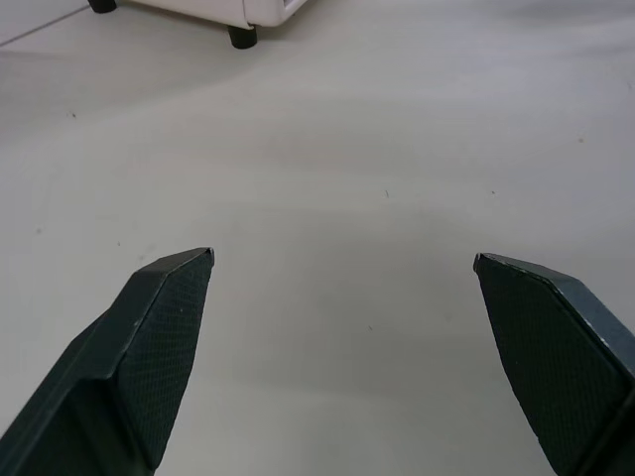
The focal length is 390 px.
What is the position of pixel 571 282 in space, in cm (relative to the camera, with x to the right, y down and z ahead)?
(4.8, 0.8, 7.3)

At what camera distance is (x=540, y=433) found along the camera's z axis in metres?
0.07

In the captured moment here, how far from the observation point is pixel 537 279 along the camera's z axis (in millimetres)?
77

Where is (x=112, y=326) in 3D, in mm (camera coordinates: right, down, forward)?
(-33, 14, 63)

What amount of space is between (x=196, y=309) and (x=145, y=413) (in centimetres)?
2.7

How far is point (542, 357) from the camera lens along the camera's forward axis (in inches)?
2.83

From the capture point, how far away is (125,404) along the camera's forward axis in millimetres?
59

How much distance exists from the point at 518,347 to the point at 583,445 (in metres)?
0.02

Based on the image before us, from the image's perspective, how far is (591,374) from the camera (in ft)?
0.20

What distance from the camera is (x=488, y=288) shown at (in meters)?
0.09

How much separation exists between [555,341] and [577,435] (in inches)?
0.60

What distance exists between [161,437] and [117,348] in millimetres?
21

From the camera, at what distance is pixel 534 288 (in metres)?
0.08

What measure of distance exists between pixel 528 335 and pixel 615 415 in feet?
0.06

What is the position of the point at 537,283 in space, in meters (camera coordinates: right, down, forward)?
(0.043, 0.009, 0.076)

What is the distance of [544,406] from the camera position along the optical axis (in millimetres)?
71

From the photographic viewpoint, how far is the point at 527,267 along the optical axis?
0.08 metres
